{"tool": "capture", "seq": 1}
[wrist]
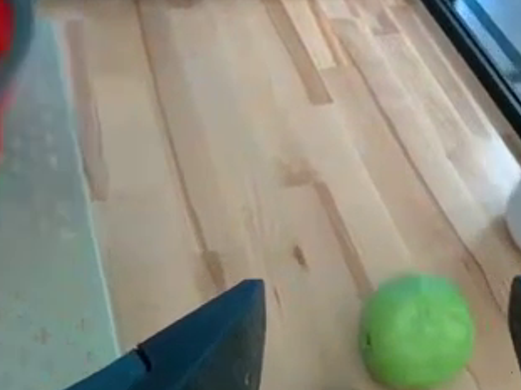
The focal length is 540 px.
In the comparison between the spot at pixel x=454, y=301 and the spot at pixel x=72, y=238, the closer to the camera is the spot at pixel x=72, y=238.
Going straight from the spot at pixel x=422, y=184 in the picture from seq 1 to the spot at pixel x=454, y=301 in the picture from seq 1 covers 17.8 cm.
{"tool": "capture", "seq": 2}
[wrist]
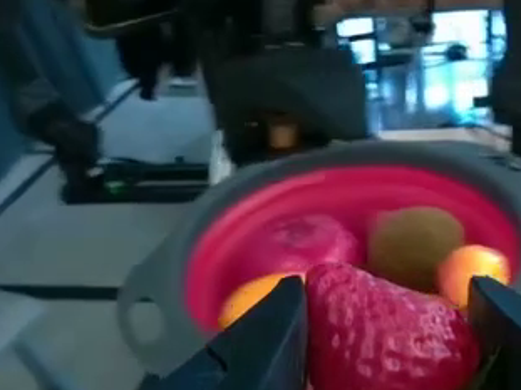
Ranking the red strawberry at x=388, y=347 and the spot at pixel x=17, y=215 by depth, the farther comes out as the spot at pixel x=17, y=215.
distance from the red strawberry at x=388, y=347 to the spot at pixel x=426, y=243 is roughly 20.6 cm
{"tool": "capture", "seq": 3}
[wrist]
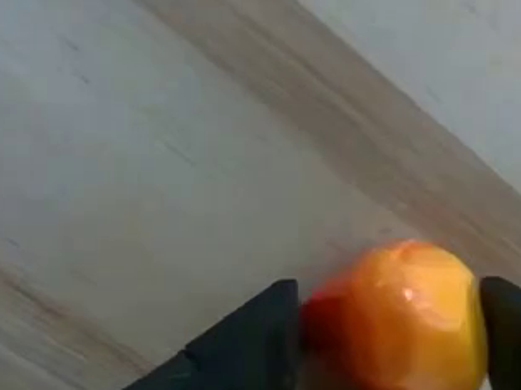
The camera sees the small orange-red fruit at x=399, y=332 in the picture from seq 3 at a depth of 8.6 cm.
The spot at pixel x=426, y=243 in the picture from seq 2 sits 27.7 cm from the camera.
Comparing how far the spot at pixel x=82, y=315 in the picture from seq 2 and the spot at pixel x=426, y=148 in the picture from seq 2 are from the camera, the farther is the spot at pixel x=82, y=315 in the picture from seq 2.
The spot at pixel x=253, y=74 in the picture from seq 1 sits 57.1 cm from the camera.
